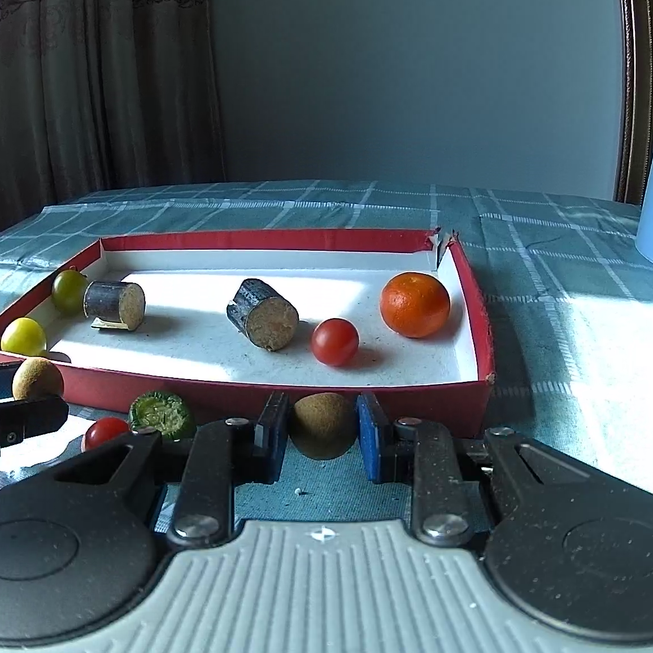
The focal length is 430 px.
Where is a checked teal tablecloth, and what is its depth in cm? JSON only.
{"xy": [580, 331], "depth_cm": 24.8}
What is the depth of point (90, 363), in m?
0.245
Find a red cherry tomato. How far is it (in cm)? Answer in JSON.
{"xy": [335, 341], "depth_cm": 23.1}
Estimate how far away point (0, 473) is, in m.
0.156
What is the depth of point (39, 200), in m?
0.862
